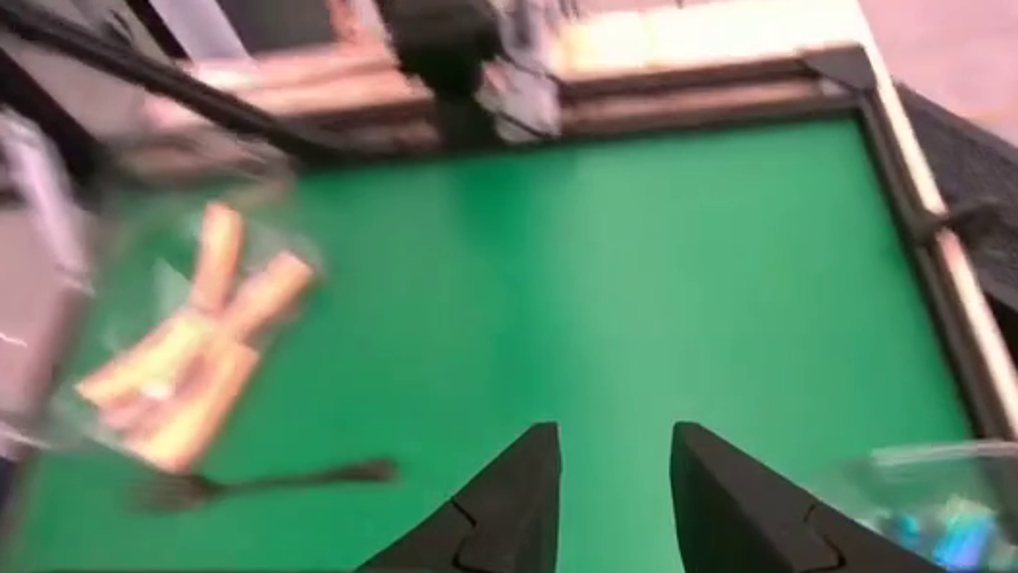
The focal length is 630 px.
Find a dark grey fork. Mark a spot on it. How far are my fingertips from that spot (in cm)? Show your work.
Where the fingertips would meet: at (610, 452), depth ≈ 10.9 cm
Dark grey fork: at (174, 492), depth ≈ 48.2 cm
Ahead = object depth - fingertip depth = 48.2 - 10.9 = 37.3 cm
Right of the fingertips ≈ -30.1 cm
Down from the fingertips ≈ 9.6 cm
Straight-line distance = √(ahead² + right² + down²) = √(37.3² + (-30.1)² + 9.6²) = 48.9 cm
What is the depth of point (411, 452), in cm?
47.9
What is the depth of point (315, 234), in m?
0.581
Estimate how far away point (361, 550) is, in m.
0.449
